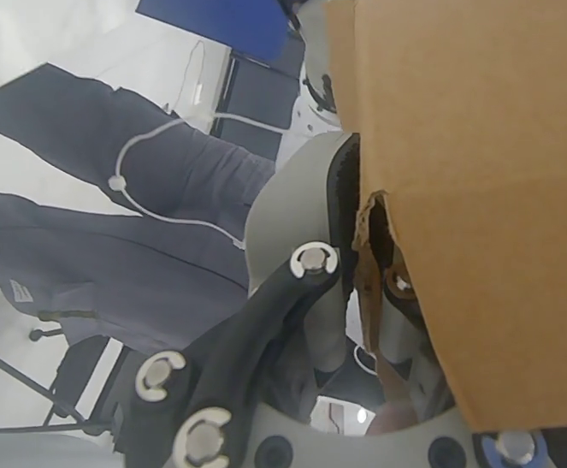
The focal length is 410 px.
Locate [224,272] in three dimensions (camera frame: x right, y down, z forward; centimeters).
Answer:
(-9.8, 6.4, 75.0)

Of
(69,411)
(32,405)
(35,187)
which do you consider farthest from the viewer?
(32,405)

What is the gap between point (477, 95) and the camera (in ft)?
0.26

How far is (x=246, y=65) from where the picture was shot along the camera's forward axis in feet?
14.35

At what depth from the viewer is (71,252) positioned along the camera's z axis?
77.3cm

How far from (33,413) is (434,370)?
2681 mm

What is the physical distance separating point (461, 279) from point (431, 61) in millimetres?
54

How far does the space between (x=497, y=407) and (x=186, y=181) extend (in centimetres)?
78.3

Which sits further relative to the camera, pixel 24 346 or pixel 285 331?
pixel 24 346

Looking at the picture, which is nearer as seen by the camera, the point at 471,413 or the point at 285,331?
the point at 471,413

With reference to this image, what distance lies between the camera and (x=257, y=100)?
4.49m

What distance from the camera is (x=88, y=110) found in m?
0.89

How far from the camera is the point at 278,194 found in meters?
0.11

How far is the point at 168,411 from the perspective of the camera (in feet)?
0.25

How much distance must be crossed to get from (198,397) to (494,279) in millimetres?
52

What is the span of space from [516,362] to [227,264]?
2.318 ft

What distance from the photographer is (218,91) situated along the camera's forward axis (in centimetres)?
451.9

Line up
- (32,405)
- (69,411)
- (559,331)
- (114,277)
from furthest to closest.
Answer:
(32,405) > (69,411) > (114,277) > (559,331)

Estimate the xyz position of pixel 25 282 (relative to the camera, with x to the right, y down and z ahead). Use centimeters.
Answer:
(-43.7, 8.0, 79.4)

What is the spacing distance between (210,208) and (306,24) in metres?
0.57

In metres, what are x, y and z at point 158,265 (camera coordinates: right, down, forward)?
(-0.208, 0.051, 0.758)

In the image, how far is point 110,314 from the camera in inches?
29.86
